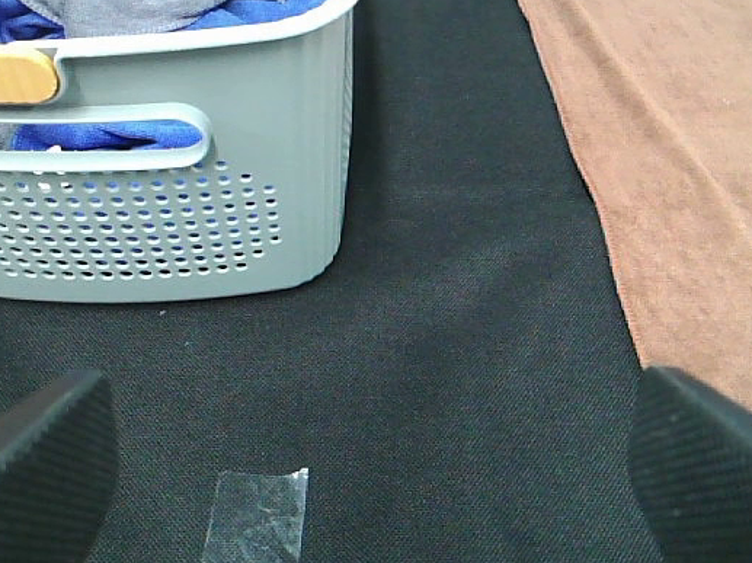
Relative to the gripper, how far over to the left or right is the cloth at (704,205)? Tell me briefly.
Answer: From here, 226 millimetres right.
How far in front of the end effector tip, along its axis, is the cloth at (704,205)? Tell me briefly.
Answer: 352 millimetres ahead.
